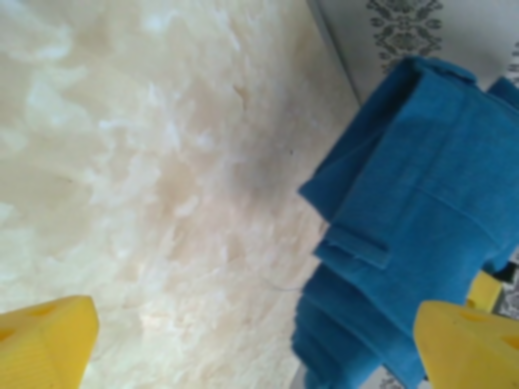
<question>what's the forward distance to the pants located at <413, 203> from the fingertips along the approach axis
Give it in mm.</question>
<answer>132</answer>
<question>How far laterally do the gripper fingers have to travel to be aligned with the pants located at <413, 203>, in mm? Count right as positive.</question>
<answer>112</answer>
